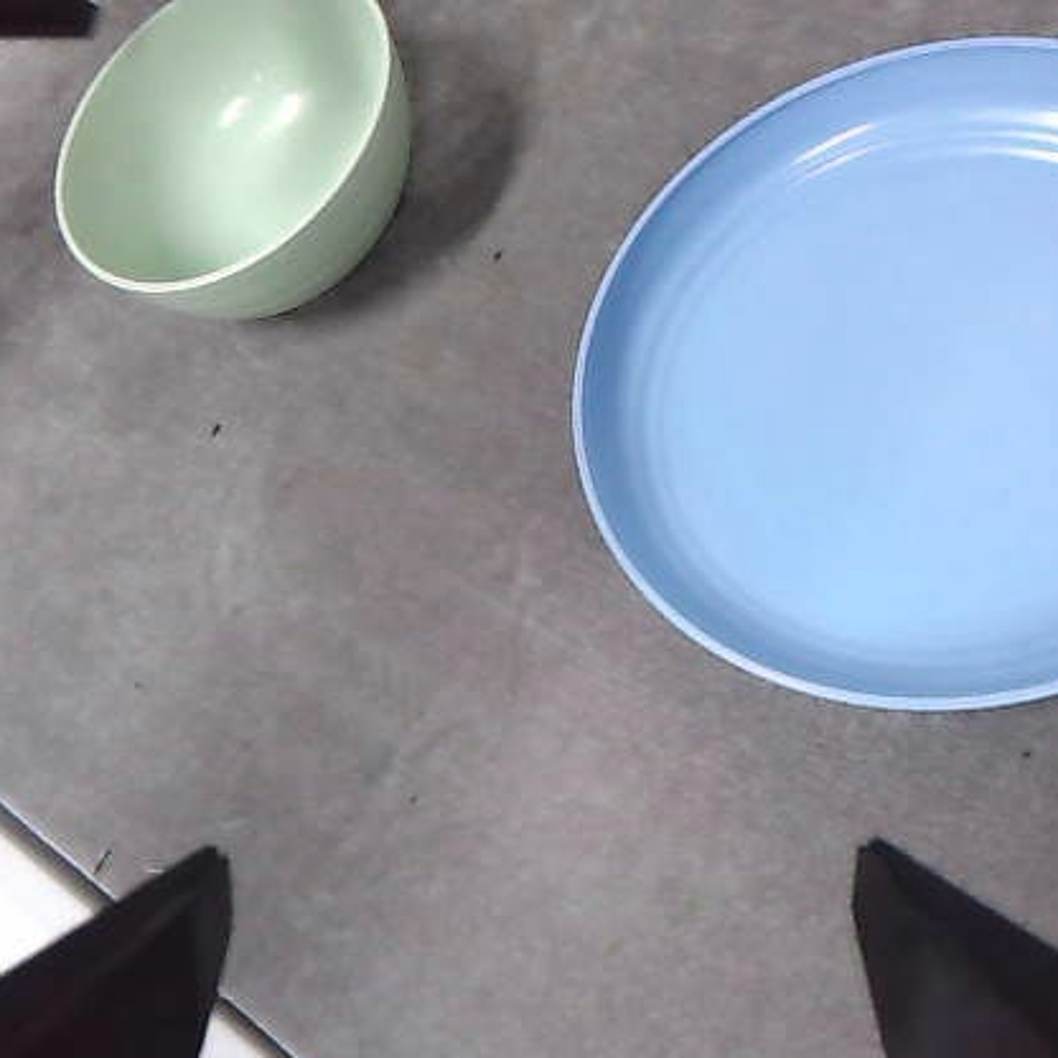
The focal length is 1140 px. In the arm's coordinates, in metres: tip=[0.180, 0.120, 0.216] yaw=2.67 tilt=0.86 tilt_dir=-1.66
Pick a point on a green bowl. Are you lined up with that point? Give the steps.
Green bowl: at (235, 146)
Going straight down, the gripper lands at: (846, 1014)
Gap right in the picture ≈ -0.209 m
Gap up in the picture ≈ 0.337 m
Picture right, in the arm's axes = (cos(yaw), sin(yaw)) = (cos(2.67), sin(2.67)) = (-0.891, 0.454)
Picture up, in the arm's axes = (-sin(yaw), cos(yaw)) = (-0.454, -0.891)
Move = gap right × picture right + gap up × picture up = -0.209 × (-0.891, 0.454) + 0.337 × (-0.454, -0.891) = (0.033, -0.395) m
Target = tip + move = (0.180, 0.120) + (0.033, -0.395) = (0.213, -0.275) m
Distance to move = √(0.033² + (-0.395)²) = 0.396 m
Lined up (within 0.02 m)? 0.396 ≥ 0.02, so no
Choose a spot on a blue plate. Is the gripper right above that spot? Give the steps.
Blue plate: at (954, 395)
Going straight down, the gripper lands at: (846, 1014)
Gap right in the picture ≈ 0.048 m
Gap up in the picture ≈ 0.166 m
Picture right, in the arm's axes = (cos(yaw), sin(yaw)) = (cos(2.67), sin(2.67)) = (-0.891, 0.454)
Picture up, in the arm's axes = (-sin(yaw), cos(yaw)) = (-0.454, -0.891)
Move = gap right × picture right + gap up × picture up = 0.048 × (-0.891, 0.454) + 0.166 × (-0.454, -0.891) = (-0.118, -0.126) m
Target = tip + move = (0.180, 0.120) + (-0.118, -0.126) = (0.062, -0.006) m
Distance to move = √((-0.118)² + (-0.126)²) = 0.173 m
Lined up (within 0.02 m)? 0.173 ≥ 0.02, so no
